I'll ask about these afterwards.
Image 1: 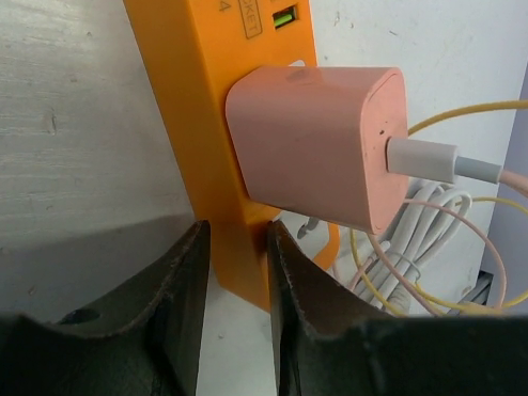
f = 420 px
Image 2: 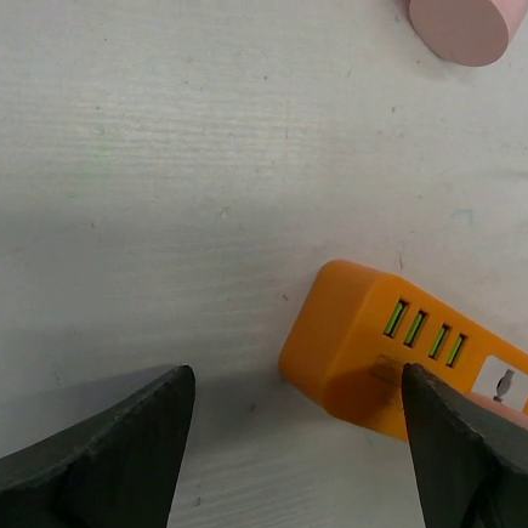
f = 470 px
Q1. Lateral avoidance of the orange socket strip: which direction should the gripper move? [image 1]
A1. right

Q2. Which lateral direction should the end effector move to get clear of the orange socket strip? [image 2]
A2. left

